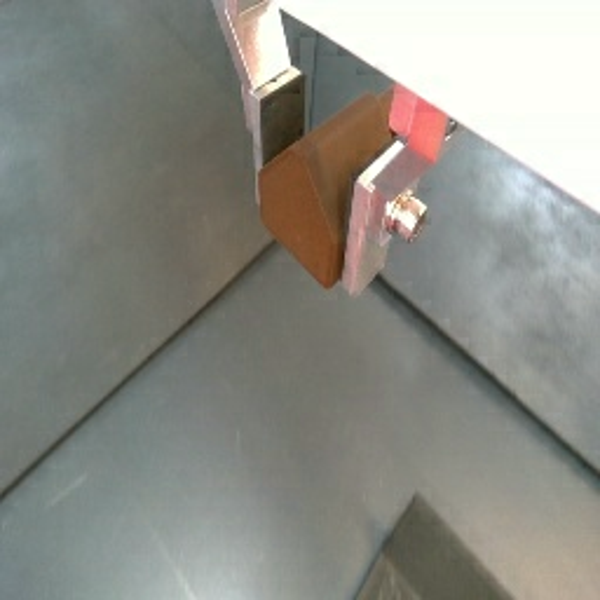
Please tell me the depth of the surface at <26, 486> as seen from the camera.
Options: 54.4 cm | 113.2 cm | 26.2 cm
Answer: 26.2 cm
Depth reading at the surface at <303, 535>?
Options: 36.3 cm | 25.6 cm
Answer: 25.6 cm
in the picture how much farther away the surface at <573, 329> is than the surface at <554, 92>
Options: 22.3 cm | 10.2 cm | 2.1 cm | 4.6 cm
Answer: 22.3 cm
need distance the surface at <303, 535> to the surface at <554, 92>
Options: 24.9 cm | 42.7 cm
Answer: 24.9 cm
For this image, determine the depth of the surface at <181, 209>.
Options: 20.9 cm | 31.2 cm
Answer: 31.2 cm
